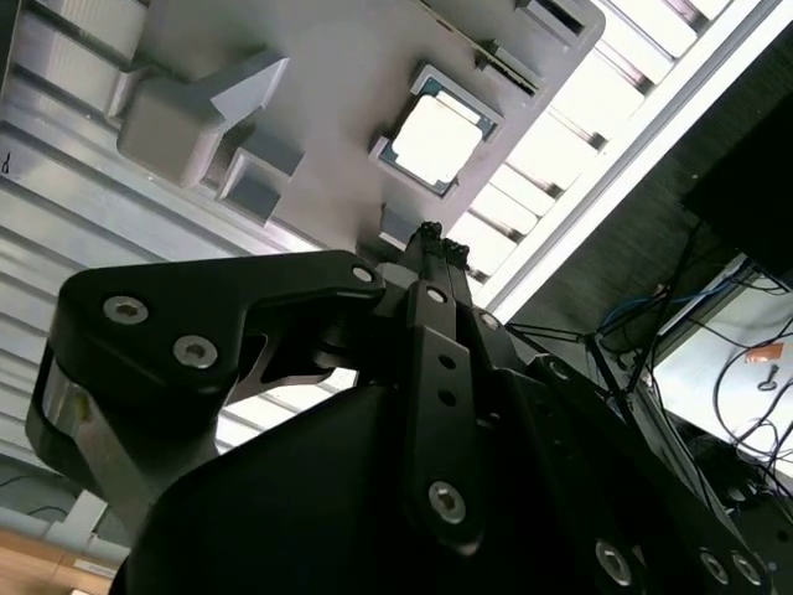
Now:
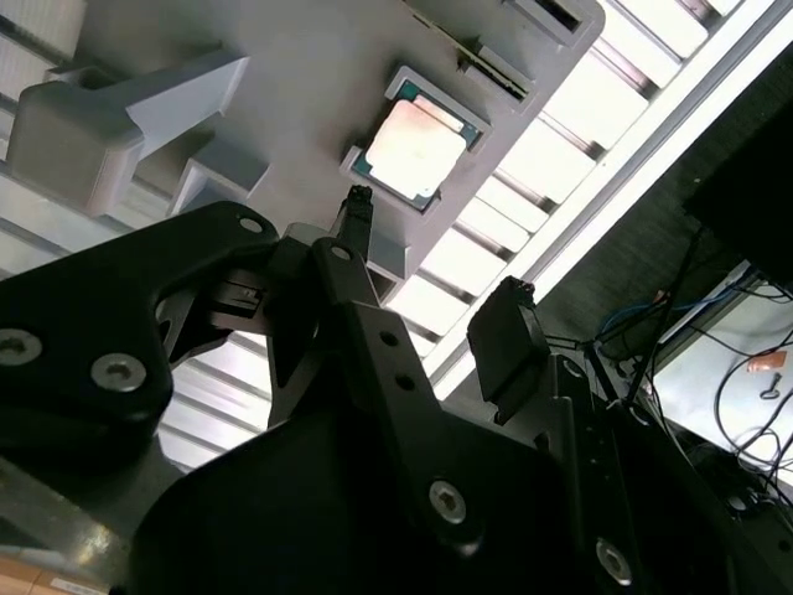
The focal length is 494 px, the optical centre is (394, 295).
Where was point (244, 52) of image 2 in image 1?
[285, 53]
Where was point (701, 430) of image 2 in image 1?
[701, 422]
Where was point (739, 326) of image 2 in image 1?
[736, 318]
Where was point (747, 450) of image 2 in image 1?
[746, 441]
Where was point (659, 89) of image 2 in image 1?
[654, 85]
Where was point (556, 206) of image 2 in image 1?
[562, 192]
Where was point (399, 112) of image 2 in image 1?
[423, 106]
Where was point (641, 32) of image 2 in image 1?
[637, 35]
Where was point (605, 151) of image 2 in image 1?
[605, 141]
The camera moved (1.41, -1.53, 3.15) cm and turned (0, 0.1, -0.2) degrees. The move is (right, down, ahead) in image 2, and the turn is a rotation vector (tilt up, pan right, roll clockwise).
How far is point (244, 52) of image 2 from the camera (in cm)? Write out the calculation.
Match in image 1: (285, 53)
Lens distortion: small
Corrected for the turn = (285, 53) rotated by (0, -0.1, 0.2) degrees = (285, 53)
Parallax in x = 285 - 244 = 41 px
Pixels from centre = 285 - 394 = -109 px
Depth = (focal length * move right - pixels from centre * move ahead) / parallax = (494 * 1.41 - (-109) * 3.15) / 41 = (696.54 - (-343.35)) / 41 = 1039.89 / 41 = 25.4 cm
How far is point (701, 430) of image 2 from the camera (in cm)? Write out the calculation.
Match in image 1: (701, 422)
Lens distortion: small
Corrected for the turn = (701, 422) rotated by (0, -0.1, 0.2) degrees = (699, 423)
Parallax in y = 423 - 430 = -7 px, too small to triangulate
Depth by eye ~ 140.5 cm
